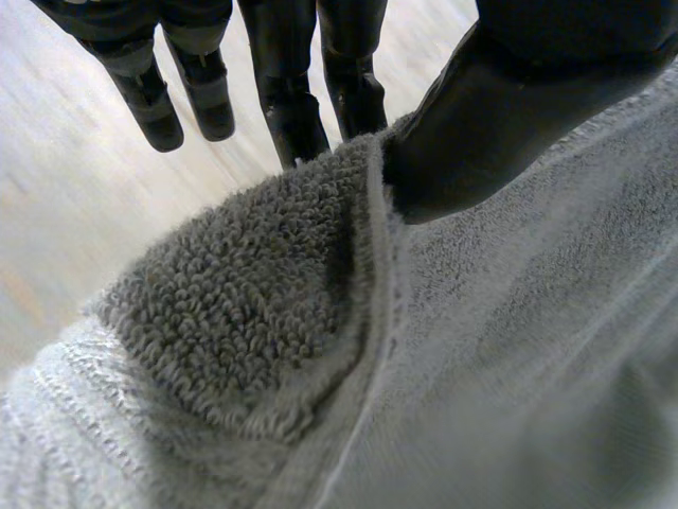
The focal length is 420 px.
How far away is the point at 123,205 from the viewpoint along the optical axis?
61.6cm

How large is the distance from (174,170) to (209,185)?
56 mm

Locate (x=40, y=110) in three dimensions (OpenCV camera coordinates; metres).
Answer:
(-0.435, -0.214, 0.599)

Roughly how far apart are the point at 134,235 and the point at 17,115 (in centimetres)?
23.6

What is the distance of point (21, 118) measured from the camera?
0.59m

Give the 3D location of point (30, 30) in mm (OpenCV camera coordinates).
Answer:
(-448, -330, 597)

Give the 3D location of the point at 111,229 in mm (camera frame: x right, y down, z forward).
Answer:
(-336, -42, 608)

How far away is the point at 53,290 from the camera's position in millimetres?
575

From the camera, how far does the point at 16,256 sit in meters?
0.58

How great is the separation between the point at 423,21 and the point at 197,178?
429 mm

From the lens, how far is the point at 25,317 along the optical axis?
0.56m

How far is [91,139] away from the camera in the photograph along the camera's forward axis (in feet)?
2.01

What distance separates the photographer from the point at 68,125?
60.6 centimetres

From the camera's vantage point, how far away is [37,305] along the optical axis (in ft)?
1.85

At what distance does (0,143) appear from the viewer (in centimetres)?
58.8
